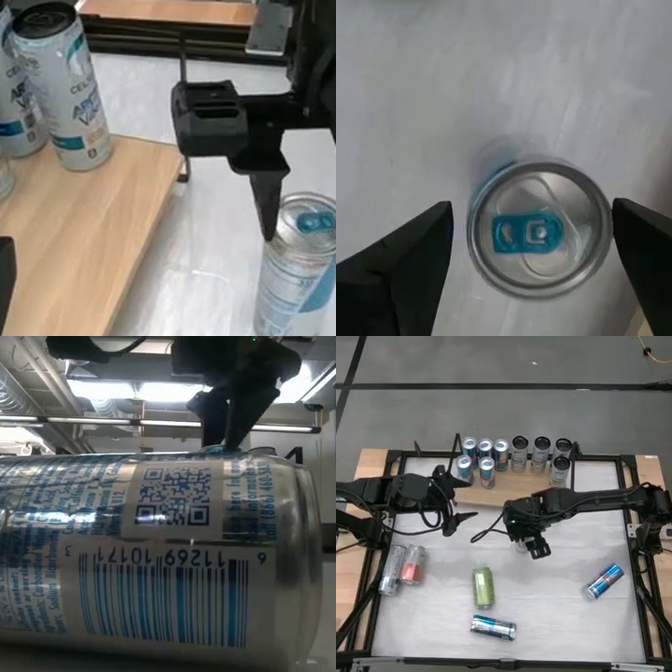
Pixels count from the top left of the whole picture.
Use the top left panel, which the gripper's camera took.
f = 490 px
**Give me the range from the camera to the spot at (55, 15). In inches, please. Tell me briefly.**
Its depth is about 15.2 inches.

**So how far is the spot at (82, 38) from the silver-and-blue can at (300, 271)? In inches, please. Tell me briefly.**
9.6 inches or so.

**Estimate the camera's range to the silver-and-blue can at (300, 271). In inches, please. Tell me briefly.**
Around 12.2 inches.

